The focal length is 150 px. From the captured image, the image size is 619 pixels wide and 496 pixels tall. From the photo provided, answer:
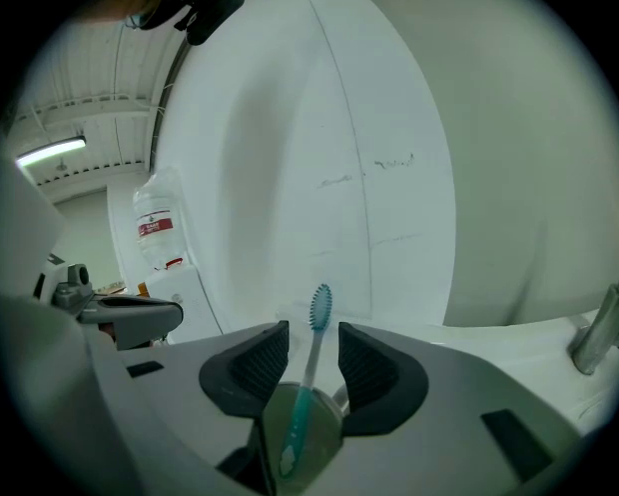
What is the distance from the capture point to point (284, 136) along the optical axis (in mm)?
199

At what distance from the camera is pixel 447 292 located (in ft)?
0.42

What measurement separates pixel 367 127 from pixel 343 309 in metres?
0.24

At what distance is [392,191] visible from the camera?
0.14 meters

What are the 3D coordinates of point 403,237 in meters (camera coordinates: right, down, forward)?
(0.101, -0.011, 0.146)

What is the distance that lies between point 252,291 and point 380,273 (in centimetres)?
31.9

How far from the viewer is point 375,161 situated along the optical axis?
0.14 m

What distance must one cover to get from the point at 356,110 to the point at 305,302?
11.53 inches

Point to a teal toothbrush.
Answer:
(312, 367)

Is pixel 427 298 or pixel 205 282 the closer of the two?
pixel 427 298

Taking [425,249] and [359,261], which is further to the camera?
[359,261]

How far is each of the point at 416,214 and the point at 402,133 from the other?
3.39 inches

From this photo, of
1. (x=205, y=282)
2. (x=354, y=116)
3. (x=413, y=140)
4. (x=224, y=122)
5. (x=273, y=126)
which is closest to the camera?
(x=413, y=140)

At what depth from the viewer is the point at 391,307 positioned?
171mm

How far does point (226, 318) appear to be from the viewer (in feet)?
2.11

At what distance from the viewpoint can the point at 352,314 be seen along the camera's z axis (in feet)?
0.68

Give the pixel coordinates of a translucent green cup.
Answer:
(303, 447)

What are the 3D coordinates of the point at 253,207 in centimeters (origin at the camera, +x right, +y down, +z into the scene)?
(-11.0, -7.9, 27.9)

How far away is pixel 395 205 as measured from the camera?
0.469 feet
